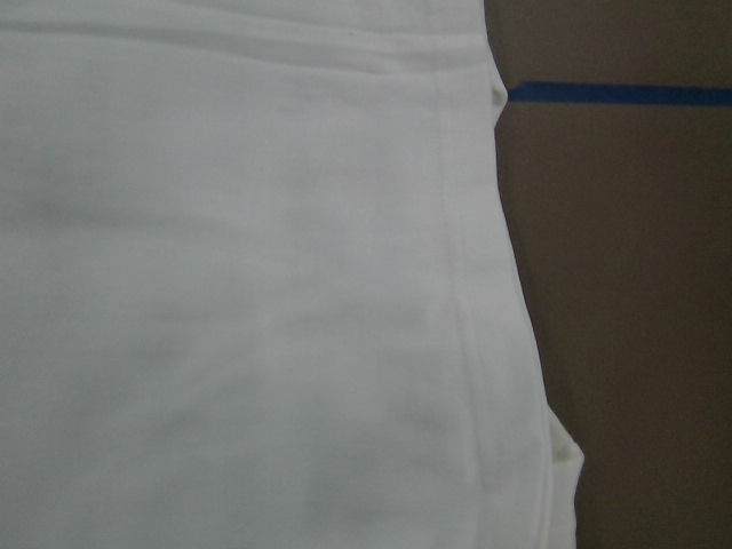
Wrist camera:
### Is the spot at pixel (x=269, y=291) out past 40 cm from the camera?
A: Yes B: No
B: No

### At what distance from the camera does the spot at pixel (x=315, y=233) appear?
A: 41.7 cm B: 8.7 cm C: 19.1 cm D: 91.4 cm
C: 19.1 cm

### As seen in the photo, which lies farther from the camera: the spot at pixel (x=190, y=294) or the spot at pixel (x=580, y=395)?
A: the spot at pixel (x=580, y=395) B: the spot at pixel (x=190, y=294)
A: the spot at pixel (x=580, y=395)

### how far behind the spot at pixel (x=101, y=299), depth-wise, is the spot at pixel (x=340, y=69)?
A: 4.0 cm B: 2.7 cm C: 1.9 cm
A: 4.0 cm

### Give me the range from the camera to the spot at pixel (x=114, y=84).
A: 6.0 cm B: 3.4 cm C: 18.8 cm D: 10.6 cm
C: 18.8 cm

